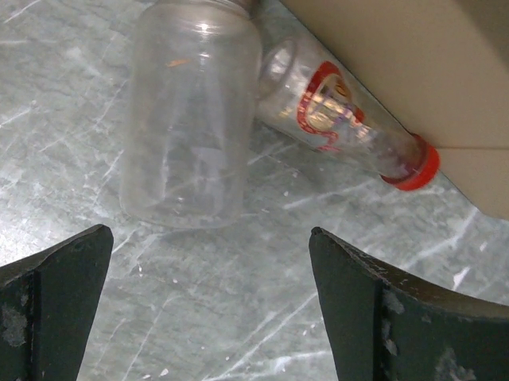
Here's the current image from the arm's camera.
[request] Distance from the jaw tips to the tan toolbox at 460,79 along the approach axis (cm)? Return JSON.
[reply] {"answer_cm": 8.3}
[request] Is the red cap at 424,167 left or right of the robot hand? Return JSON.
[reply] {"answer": "right"}
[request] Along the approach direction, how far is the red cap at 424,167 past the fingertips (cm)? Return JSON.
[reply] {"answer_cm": 8.9}
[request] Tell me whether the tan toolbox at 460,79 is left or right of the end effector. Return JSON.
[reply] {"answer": "right"}
